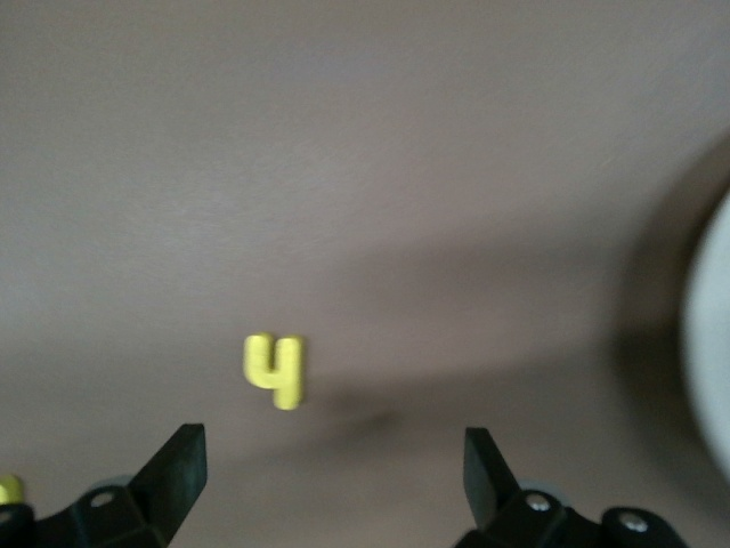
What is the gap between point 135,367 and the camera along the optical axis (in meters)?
0.213

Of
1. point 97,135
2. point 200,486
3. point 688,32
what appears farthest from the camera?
point 97,135

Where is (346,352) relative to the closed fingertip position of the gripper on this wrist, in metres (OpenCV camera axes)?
(0.001, -0.025, 0.038)

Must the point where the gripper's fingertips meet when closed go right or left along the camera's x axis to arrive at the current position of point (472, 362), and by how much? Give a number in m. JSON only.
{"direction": "right", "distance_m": 0.057}

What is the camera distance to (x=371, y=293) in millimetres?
198

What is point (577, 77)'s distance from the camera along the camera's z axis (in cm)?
18.0

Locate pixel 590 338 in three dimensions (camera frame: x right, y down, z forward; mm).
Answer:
(96, 27, 190)

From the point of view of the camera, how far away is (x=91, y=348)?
0.214 meters

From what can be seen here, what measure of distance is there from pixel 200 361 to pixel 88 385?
0.060m

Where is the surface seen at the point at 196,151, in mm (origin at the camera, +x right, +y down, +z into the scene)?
(-78, -56, 199)

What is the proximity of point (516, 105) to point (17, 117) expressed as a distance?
8.98 inches

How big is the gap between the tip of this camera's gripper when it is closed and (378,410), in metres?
0.042

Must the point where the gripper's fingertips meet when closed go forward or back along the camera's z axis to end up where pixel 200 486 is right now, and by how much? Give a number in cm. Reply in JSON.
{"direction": "back", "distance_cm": 1.9}

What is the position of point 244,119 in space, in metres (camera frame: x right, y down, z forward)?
(-0.055, -0.069, 0.195)

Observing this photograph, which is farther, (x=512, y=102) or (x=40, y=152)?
(x=40, y=152)

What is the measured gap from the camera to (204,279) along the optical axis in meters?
0.205

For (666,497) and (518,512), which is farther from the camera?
(666,497)

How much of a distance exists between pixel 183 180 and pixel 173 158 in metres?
0.011

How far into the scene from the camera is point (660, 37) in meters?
0.175

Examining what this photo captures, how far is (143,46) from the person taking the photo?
197 mm

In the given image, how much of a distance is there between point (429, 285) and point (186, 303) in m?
0.113

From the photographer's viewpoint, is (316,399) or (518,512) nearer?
(518,512)

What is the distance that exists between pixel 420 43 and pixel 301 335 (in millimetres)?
136

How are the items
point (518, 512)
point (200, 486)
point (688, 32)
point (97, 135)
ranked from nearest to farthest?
point (518, 512), point (200, 486), point (688, 32), point (97, 135)

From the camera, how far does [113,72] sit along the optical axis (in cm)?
19.9

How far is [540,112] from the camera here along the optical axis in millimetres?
183

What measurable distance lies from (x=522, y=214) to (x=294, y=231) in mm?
100
